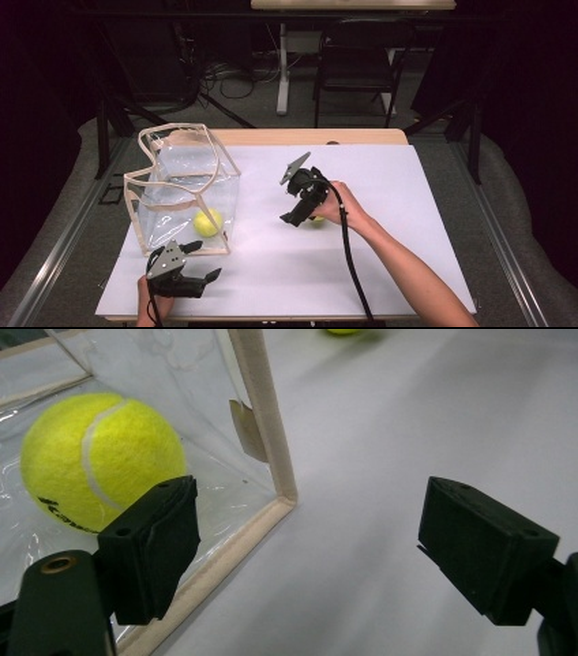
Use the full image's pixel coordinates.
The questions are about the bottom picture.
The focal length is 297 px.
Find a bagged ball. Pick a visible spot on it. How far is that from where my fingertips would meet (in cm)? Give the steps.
Where the fingertips would meet: pixel (315, 497), depth ≈ 11.2 cm
Bagged ball: pixel (95, 458), depth ≈ 11.6 cm
Ahead = object depth − fingertip depth = 11.6 − 11.2 = 0.4 cm
Right of the fingertips ≈ -8.6 cm
Down from the fingertips ≈ -1.5 cm
Straight-line distance = √(ahead² + right² + down²) = √(0.4² + (-8.6)² + (-1.5)²) = 8.7 cm
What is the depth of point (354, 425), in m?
0.209
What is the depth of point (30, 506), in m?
0.175
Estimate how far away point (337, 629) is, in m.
0.123
